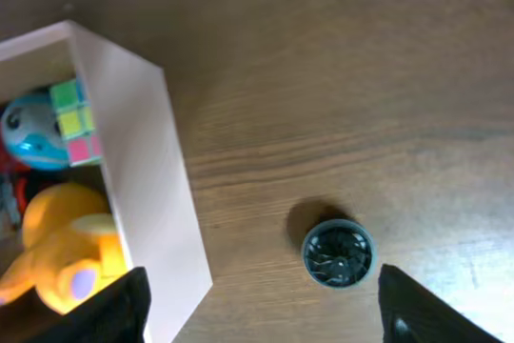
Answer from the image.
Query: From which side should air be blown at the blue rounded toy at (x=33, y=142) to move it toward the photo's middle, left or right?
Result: Left
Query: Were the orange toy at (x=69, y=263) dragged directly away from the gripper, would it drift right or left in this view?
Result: Left
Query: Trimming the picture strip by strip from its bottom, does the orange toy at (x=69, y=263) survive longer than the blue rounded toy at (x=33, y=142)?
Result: No
